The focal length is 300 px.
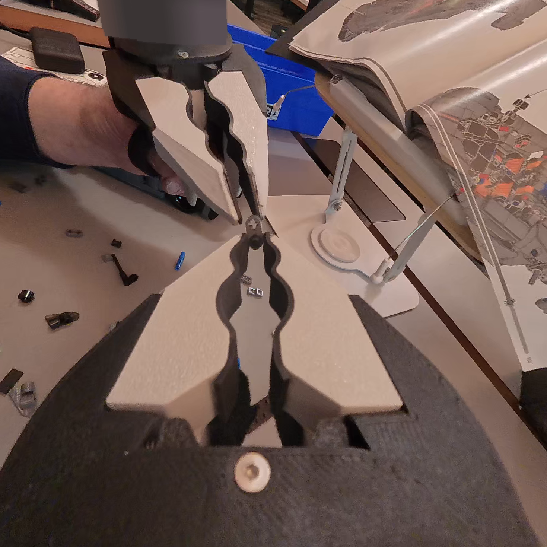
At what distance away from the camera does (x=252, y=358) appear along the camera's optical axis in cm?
28.6

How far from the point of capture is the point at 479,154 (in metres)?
0.216

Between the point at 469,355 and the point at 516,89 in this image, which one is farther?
the point at 469,355

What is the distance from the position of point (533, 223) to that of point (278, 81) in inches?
18.67

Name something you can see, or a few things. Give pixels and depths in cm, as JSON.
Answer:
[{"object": "white stand", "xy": [354, 248], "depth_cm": 42.9}]

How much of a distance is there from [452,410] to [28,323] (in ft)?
0.954

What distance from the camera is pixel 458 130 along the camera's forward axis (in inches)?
8.65

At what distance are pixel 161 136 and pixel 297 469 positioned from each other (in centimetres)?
15.4

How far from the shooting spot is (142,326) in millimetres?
81

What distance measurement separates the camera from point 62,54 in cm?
45.3

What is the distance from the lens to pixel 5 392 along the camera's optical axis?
0.200 meters

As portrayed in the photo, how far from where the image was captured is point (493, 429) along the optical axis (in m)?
0.336

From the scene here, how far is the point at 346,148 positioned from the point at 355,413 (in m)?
0.373

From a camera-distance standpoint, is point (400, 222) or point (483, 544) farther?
point (400, 222)

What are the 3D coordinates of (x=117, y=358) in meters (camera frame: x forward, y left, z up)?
(0.071, 0.038, -0.021)

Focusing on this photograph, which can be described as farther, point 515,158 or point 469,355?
point 469,355

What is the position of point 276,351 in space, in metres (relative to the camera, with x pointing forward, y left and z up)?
(0.077, 0.000, -0.020)

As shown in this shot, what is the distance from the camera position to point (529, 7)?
24.9 centimetres
